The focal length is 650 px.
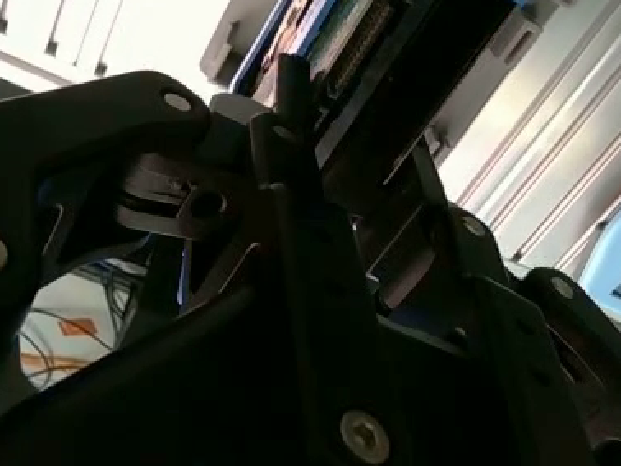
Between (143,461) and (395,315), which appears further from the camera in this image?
(395,315)

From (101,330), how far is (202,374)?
64.80 inches

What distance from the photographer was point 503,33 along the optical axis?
457 millimetres

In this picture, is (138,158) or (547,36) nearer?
(138,158)

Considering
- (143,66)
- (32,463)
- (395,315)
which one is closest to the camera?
(32,463)

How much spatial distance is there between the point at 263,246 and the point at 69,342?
1689mm

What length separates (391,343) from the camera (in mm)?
92

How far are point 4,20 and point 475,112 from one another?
37.1 centimetres

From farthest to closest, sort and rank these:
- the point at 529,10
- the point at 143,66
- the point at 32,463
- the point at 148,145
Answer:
1. the point at 143,66
2. the point at 529,10
3. the point at 148,145
4. the point at 32,463

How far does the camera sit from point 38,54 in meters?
0.488

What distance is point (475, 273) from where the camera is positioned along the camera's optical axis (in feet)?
0.368

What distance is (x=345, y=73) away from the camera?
13.4 cm

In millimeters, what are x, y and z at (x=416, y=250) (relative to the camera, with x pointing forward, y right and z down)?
(129, 21, 3)

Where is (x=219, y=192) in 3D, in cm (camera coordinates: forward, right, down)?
(11.1, -1.6, -0.7)

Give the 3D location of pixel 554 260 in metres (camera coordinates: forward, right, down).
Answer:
(0.601, 0.222, 0.024)

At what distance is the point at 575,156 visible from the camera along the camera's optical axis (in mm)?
537

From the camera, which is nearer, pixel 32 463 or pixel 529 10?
pixel 32 463

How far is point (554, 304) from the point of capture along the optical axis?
120 mm

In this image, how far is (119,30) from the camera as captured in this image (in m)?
0.477

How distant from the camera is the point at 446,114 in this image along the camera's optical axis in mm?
505

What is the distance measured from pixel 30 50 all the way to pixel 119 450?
0.493m

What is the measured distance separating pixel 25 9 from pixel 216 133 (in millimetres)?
430

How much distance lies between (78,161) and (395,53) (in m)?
0.065
